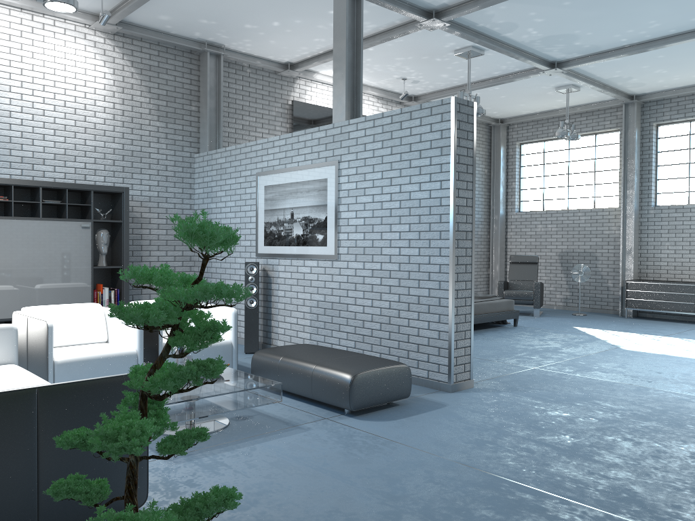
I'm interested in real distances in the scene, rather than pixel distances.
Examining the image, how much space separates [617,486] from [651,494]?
16 centimetres

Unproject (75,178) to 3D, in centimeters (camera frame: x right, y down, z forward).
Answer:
(-331, -99, 732)

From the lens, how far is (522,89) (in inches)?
412

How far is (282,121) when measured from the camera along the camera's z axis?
9379 millimetres

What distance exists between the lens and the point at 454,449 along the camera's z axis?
367cm

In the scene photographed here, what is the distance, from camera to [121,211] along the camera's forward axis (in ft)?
23.5

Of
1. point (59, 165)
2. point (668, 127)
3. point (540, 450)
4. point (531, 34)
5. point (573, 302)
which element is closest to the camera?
point (540, 450)

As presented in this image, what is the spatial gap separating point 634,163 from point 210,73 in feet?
24.6

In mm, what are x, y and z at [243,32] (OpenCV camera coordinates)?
(-1353, -2958, 7819)

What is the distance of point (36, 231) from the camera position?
6.50m

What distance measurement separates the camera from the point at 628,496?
3.00 m

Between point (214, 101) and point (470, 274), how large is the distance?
4.83m

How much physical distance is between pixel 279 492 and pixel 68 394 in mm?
1142

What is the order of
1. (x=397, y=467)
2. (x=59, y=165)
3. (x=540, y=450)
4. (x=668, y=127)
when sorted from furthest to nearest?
(x=668, y=127) → (x=59, y=165) → (x=540, y=450) → (x=397, y=467)

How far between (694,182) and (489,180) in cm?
397

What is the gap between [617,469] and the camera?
336 centimetres

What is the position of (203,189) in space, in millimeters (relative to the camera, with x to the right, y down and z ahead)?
(-1966, -967, 8205)

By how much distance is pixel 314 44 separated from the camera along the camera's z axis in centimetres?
824

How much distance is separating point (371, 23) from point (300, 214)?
8.86 ft

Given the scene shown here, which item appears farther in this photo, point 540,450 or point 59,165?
point 59,165

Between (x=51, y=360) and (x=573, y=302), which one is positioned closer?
(x=51, y=360)

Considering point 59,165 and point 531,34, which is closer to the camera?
point 59,165

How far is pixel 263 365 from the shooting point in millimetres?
5062
